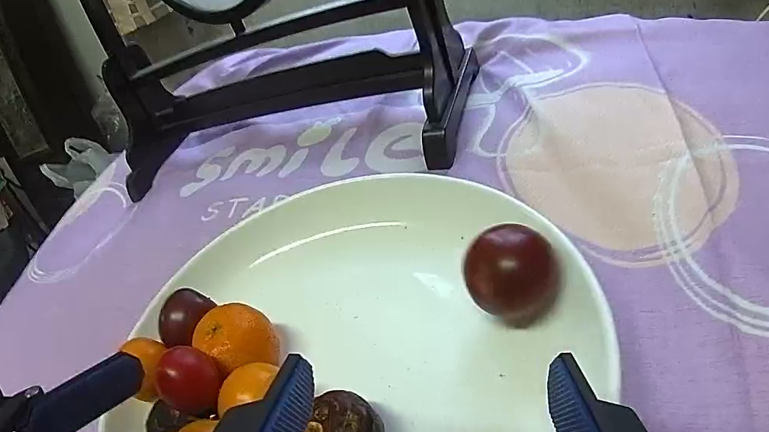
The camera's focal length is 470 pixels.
1. If the dark red fruit seen at (509, 275) swapped spots with whatever lies at the centre of the frame, would the centre item head right or left?
right
2. Suppose a robot must pull the dark red fruit seen at (509, 275), not push it, so it ends up further off-centre in the image. Which side of the dark red fruit seen at (509, 275) should the gripper hold, right or left?
right
